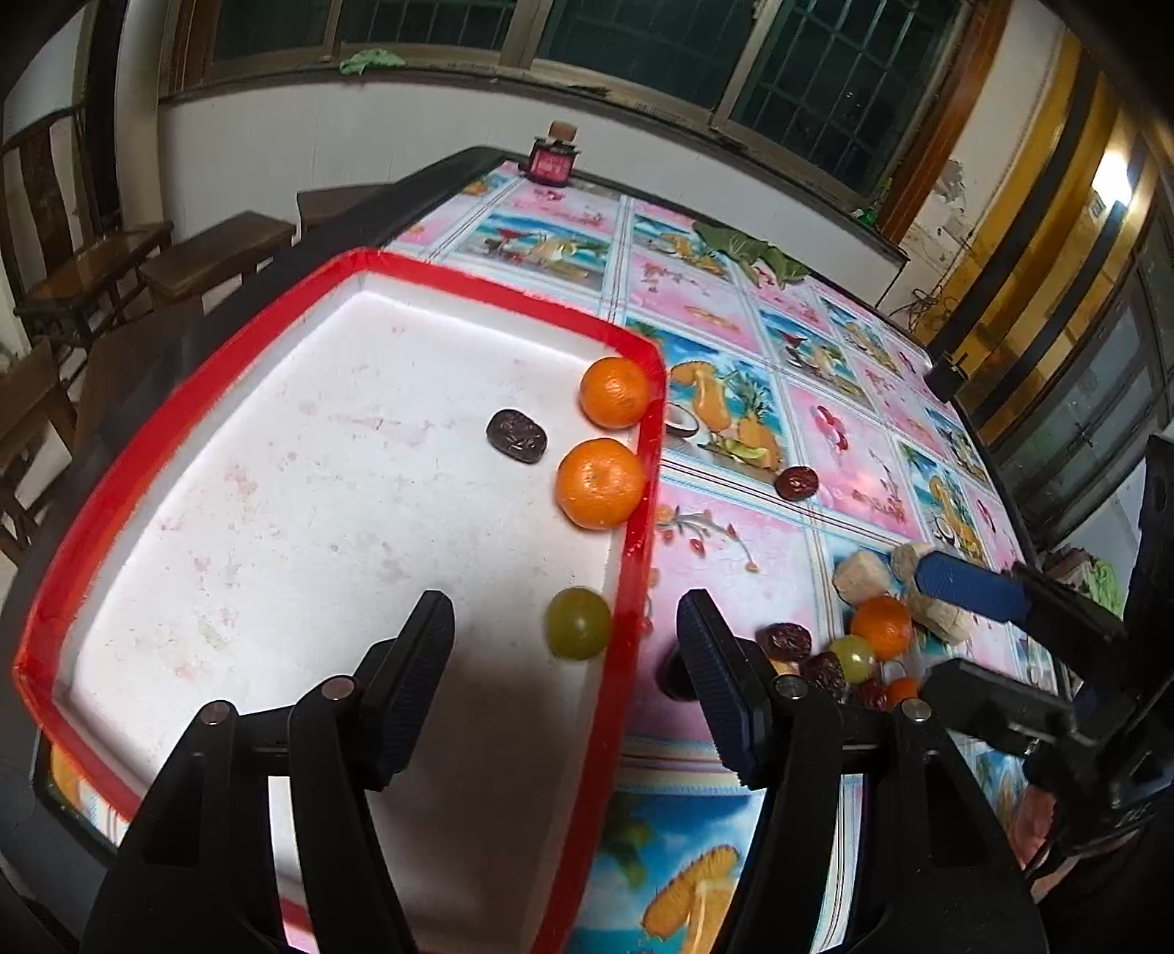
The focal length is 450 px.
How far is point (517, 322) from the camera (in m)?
0.256
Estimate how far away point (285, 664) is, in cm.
12.3
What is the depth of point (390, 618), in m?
0.145
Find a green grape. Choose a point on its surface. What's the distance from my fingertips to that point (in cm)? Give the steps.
Where the fingertips would meet: at (564, 599), depth ~ 13.1 cm
Green grape: at (579, 622), depth ~ 14.5 cm
Forward = object depth - fingertip depth = 14.5 - 13.1 = 1.4 cm
Right of the fingertips ~ 0.5 cm
Down from the fingertips ~ 1.2 cm
Total distance = sqrt(forward**2 + right**2 + down**2) = sqrt(1.4**2 + 0.5**2 + 1.2**2) = 1.9 cm
